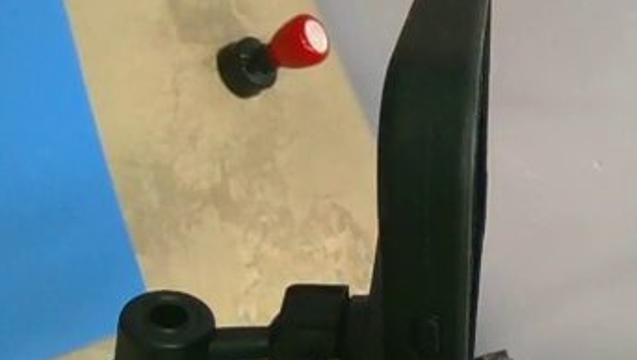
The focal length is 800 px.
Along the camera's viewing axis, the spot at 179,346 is 16.8 cm out.
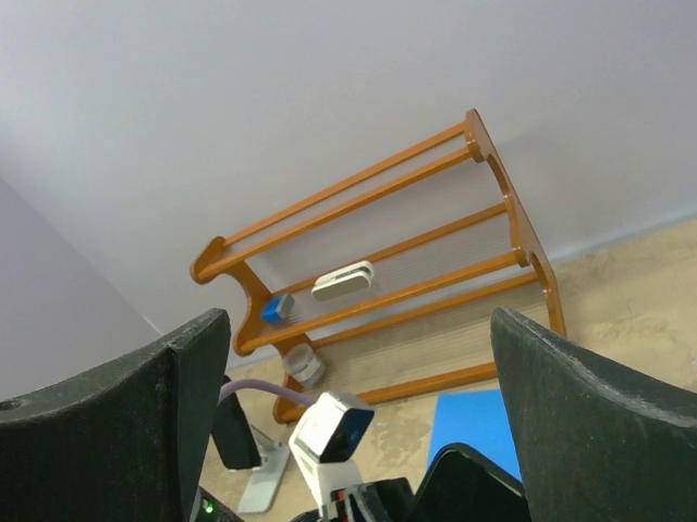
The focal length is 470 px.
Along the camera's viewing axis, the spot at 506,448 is 54.3 cm out.
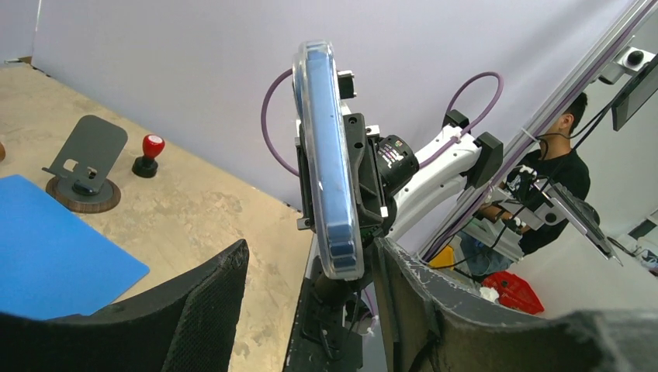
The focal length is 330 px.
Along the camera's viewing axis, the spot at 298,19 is 67.2 cm out.
